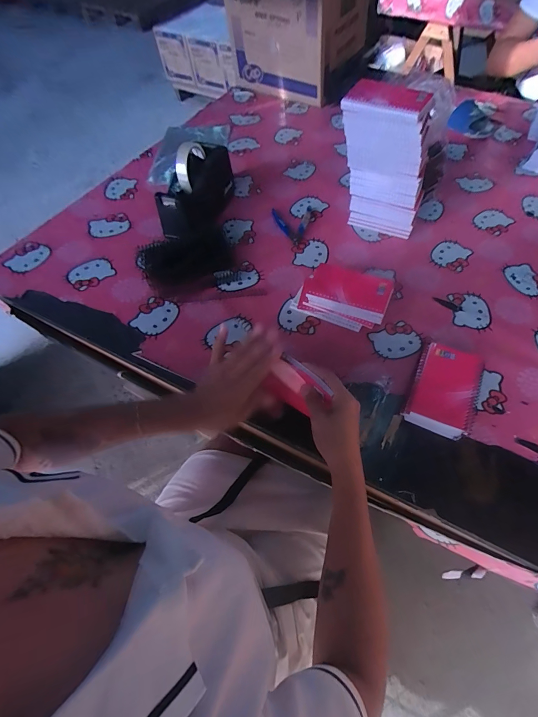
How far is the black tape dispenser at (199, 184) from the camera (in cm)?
66.8
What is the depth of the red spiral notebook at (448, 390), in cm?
50.0
